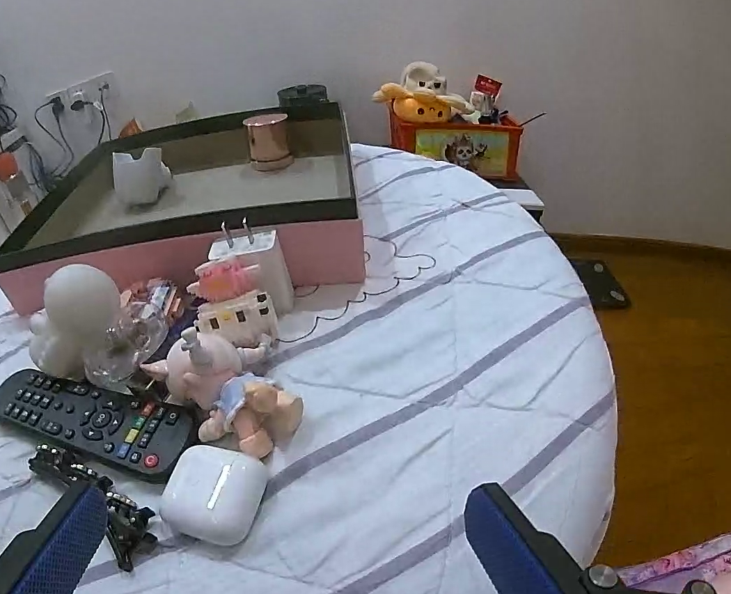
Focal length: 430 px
When the pink box at (187, 254) and the black hair clip at (130, 518) are compared by camera distance, the farther is the pink box.
The estimated depth of the white plug at (253, 261) from the camera is 230 mm.
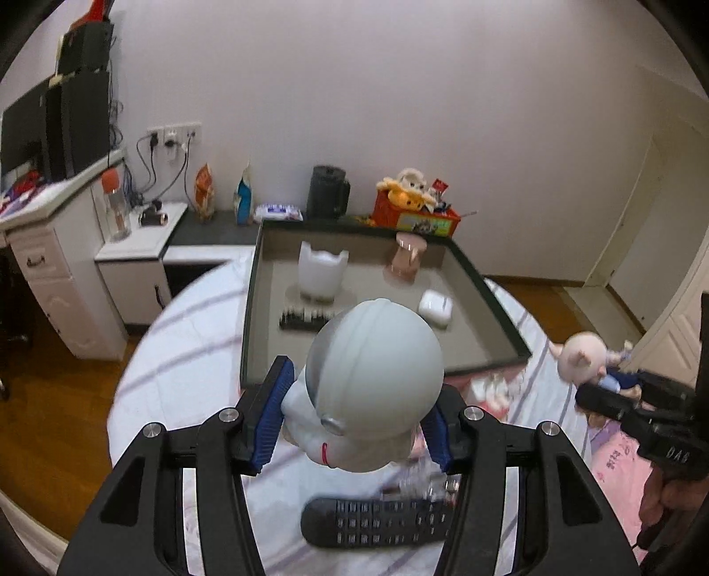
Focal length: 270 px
When the spot at pixel (226, 128) and the grey figurine at (377, 381) are compared by camera distance, the farther is the spot at pixel (226, 128).
The estimated depth of the spot at pixel (313, 154) from the camera is 999 mm.
